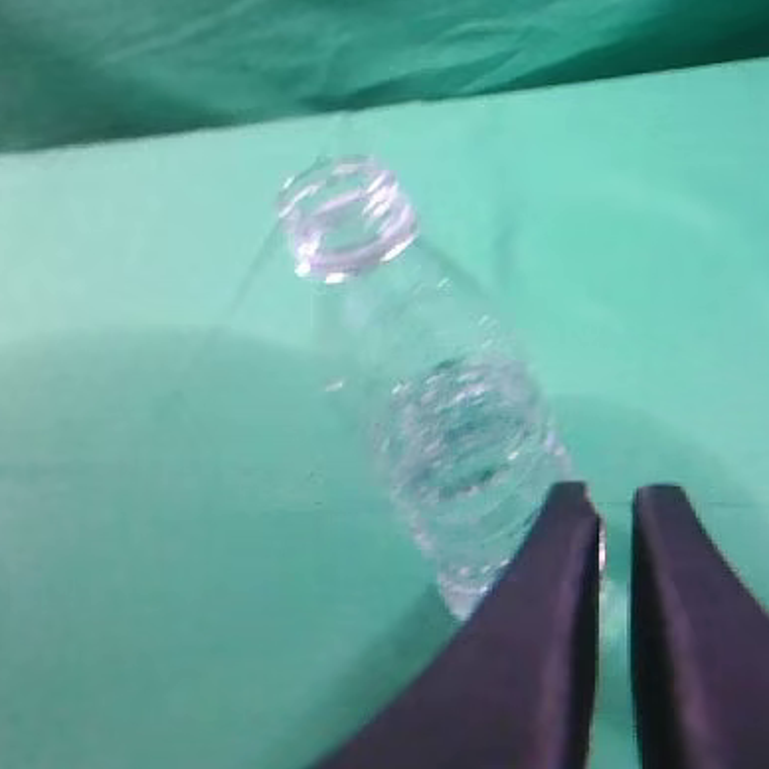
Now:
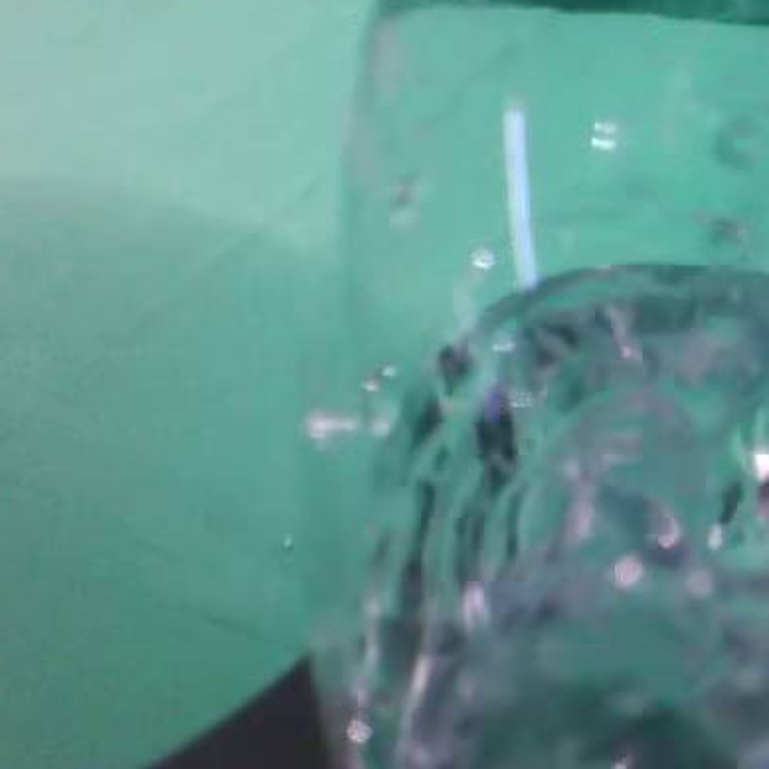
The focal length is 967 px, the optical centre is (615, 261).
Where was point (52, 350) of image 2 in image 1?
[116, 444]
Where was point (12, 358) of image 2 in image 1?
[93, 455]
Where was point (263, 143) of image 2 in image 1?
[186, 278]
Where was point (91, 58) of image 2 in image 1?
[19, 246]
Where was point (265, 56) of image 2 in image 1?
[155, 212]
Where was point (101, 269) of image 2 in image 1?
[119, 389]
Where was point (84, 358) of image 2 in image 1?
[139, 442]
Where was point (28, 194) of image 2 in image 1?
[36, 356]
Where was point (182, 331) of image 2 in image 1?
[193, 409]
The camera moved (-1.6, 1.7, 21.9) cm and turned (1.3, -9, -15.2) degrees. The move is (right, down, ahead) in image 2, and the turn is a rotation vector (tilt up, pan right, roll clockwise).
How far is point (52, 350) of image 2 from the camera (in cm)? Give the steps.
Match in image 1: (116, 444)
Lens distortion: small
Without the rotation = (116, 444) rotated by (-1.3, 9, 15.2) degrees = (262, 344)
Disparity in x = 262 − 52 = 210 px
Pixels from centre = 262 − 615 = -353 px
Depth = (focal length × move right − pixels from centre × move ahead) / disparity = (967 × (-1.6) − (-353) × 21.9) / 210 = (-1547.2 − (-7730.7)) / 210 = 6183.5 / 210 = 29.4 cm
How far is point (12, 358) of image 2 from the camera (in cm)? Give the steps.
Match in image 1: (93, 455)
Lens distortion: small
Without the rotation = (93, 455) rotated by (-1.3, 9, 15.2) degrees = (240, 348)
Disparity in x = 240 − 12 = 228 px
Pixels from centre = 240 − 615 = -375 px
Depth = (focal length × move right − pixels from centre × move ahead) / disparity = (967 × (-1.6) − (-375) × 21.9) / 228 = (-1547.2 − (-8212.5)) / 228 = 6665.3 / 228 = 29.2 cm
